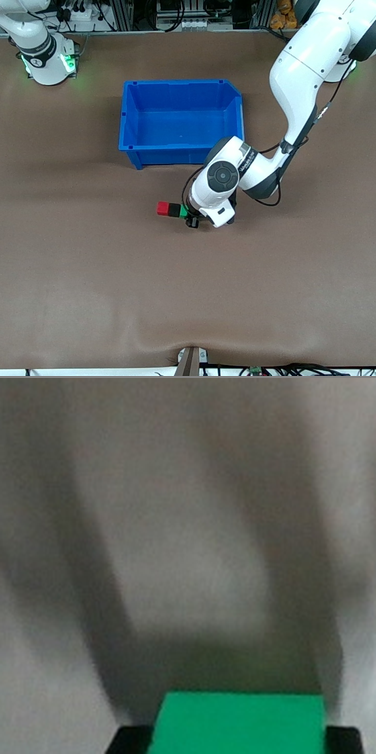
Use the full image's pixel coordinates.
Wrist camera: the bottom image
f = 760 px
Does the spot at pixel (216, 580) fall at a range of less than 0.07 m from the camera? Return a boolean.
False
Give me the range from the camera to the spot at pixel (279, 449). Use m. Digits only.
0.142
